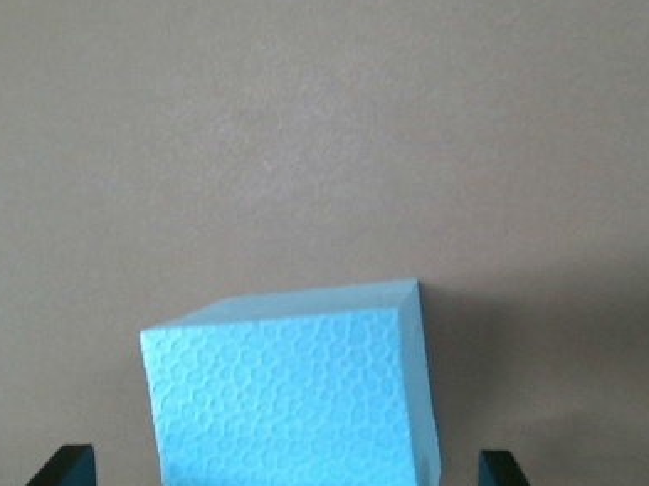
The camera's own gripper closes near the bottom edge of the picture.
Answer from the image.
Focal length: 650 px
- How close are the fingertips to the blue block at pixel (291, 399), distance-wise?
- around 0.032 m
